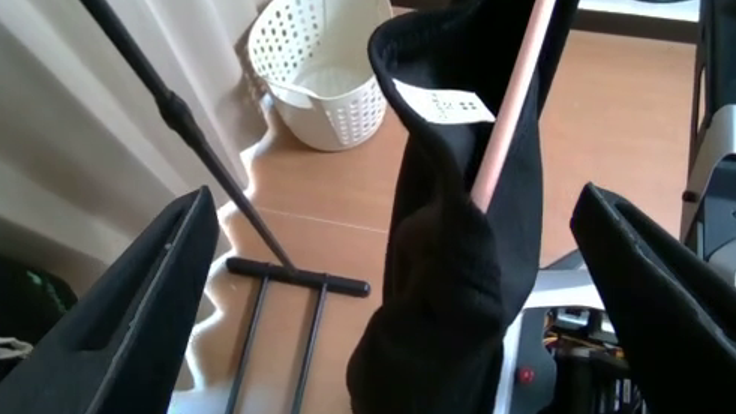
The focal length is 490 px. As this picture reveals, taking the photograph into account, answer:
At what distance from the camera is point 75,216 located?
28.23 inches

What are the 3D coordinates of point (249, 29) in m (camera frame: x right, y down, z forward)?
(-0.294, -0.441, 1.216)

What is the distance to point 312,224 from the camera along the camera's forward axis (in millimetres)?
1366

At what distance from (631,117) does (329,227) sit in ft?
3.108

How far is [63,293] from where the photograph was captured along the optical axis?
63.3 cm

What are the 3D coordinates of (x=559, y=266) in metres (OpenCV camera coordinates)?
(0.424, 0.132, 1.072)

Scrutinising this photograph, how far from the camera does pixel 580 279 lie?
1.032m

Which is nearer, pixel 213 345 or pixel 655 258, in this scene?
pixel 655 258

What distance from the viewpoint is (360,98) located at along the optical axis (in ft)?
3.910

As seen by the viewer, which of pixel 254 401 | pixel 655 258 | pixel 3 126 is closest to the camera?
pixel 655 258

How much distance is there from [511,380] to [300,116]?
78.7 centimetres

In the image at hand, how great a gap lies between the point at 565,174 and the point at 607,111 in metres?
0.250

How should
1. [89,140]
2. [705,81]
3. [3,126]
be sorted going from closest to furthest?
[705,81]
[3,126]
[89,140]

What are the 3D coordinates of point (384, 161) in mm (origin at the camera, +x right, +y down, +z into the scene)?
(48, -132, 1423)

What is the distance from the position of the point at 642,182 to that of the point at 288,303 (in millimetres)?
1034

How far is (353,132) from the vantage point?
133.6 cm

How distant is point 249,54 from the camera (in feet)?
3.866

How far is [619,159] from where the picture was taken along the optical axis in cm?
139.6

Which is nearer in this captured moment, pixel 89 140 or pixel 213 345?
pixel 89 140

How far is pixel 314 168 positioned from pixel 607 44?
1.003 metres

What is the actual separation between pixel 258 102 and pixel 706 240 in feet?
3.742

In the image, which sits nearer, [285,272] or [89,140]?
[89,140]

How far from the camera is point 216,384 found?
121.2 centimetres
